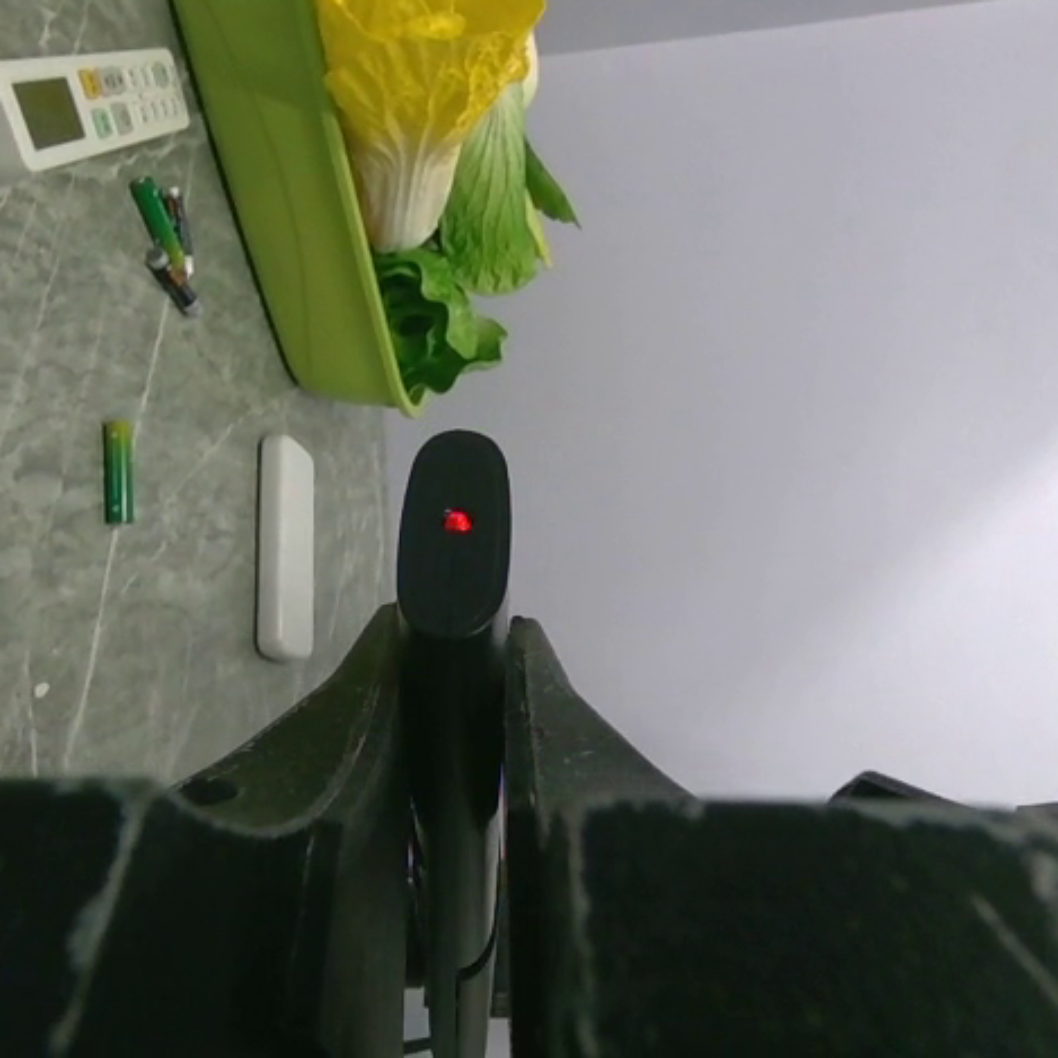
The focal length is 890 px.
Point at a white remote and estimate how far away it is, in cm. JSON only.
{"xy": [34, 116], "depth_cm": 30.6}
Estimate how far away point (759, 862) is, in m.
0.032
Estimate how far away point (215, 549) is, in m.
0.465
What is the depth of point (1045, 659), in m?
0.797
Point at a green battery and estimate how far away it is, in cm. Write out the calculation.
Position in the image: (113, 431)
Endpoints: (116, 420), (119, 524)
Apparent span = sqrt((119 - 116)**2 + (524 - 420)**2) = 104 px
Actual span ~ 4.4 cm
Distance from the camera = focal length * actual span / apparent span = 890 * 4.4 / 104 = 37.7 cm
